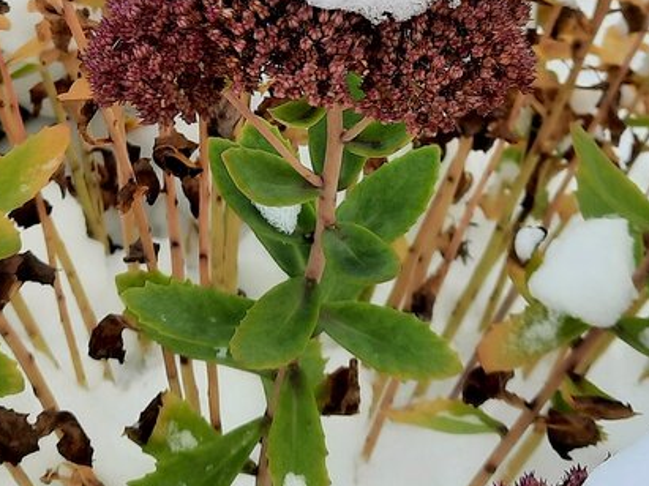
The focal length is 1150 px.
**Question:** Next: depth of the green leaf at (299, 455) minus depth of the reddish-purple flower cluster at (305, 44).
**Answer:** It's 2.5 inches farther away.

**Question:** Work out how far the spot at (397, 41) is from the camera's viewpoint.
**Answer:** Somewhere near 11.6 inches.

**Question:** If you measured from the camera, would the spot at (575, 292) or the spot at (414, 16) be closer?
**Answer:** The spot at (414, 16) sits closer.

**Question:** Estimate depth: the spot at (207, 52).
**Answer:** It's 12.3 inches away.

